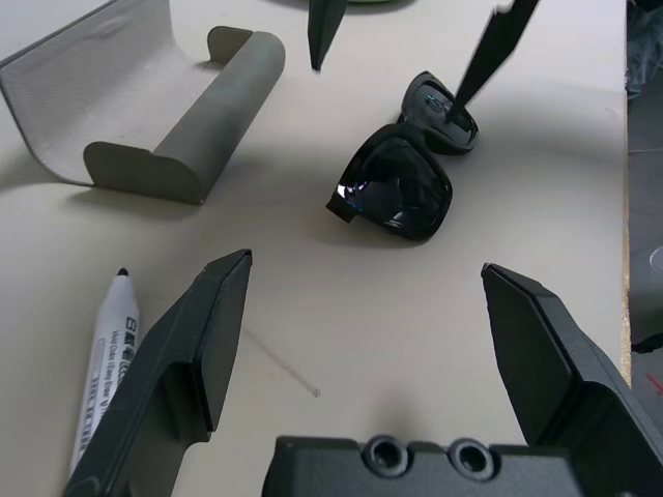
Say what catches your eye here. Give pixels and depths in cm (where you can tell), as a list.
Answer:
- black sunglasses (399, 191): 19.8 cm
- open grey glasses case (155, 115)

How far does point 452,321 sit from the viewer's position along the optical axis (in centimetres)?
16.6

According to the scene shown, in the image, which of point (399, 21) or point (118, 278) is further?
point (399, 21)

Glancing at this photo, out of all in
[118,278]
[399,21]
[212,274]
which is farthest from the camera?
[399,21]

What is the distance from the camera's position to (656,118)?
1.75 m

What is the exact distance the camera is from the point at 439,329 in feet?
0.53

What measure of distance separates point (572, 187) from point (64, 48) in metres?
0.28

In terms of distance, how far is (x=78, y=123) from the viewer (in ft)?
0.72

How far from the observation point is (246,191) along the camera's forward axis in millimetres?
212

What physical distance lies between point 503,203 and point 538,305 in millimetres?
140

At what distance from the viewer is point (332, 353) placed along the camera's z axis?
152 mm

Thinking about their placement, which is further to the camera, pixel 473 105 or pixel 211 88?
pixel 473 105

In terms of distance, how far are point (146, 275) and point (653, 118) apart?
2241 millimetres

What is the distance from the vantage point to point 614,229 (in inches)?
8.41

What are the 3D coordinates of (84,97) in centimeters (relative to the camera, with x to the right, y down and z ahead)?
(-13.4, -8.4, 22.1)

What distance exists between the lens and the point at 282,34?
349 mm

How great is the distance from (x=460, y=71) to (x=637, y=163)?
162.6 centimetres

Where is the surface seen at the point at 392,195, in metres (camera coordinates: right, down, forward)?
(0.029, -0.027, 0.195)
